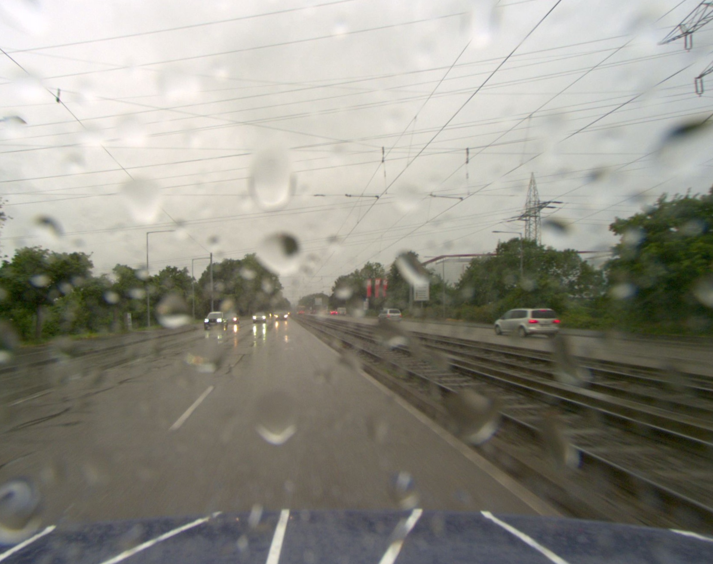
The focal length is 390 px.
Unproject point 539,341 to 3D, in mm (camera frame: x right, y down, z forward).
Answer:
(8928, 3152, 21880)

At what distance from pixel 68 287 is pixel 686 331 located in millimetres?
32659

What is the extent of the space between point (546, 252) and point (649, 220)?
108 feet

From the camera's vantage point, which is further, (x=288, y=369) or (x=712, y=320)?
(x=712, y=320)

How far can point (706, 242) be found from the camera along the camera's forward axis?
23779 mm

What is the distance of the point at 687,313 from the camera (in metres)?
25.4

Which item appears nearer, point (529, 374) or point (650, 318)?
point (529, 374)

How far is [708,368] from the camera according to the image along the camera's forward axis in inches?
495

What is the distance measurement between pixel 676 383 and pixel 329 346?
10.7 meters

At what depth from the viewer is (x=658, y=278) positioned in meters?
23.5

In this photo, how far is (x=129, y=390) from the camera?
7.65m

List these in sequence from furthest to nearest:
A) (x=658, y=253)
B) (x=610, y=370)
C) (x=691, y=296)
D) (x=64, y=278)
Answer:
(x=691, y=296) > (x=658, y=253) > (x=64, y=278) > (x=610, y=370)

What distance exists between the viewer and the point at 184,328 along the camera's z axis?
33815 mm

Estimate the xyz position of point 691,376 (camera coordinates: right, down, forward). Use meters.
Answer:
(7.80, 2.36, 10.93)

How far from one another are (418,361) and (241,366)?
5.71 metres

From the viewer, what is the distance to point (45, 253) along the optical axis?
17.5m

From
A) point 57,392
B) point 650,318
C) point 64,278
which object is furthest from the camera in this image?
point 650,318

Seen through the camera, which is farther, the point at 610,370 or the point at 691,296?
the point at 691,296

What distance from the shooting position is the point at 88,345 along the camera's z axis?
1707 centimetres

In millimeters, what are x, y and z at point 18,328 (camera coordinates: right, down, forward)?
(-18518, 2455, 18175)

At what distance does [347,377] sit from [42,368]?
10.1 meters

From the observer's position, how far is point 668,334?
994 inches

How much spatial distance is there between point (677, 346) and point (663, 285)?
154 inches
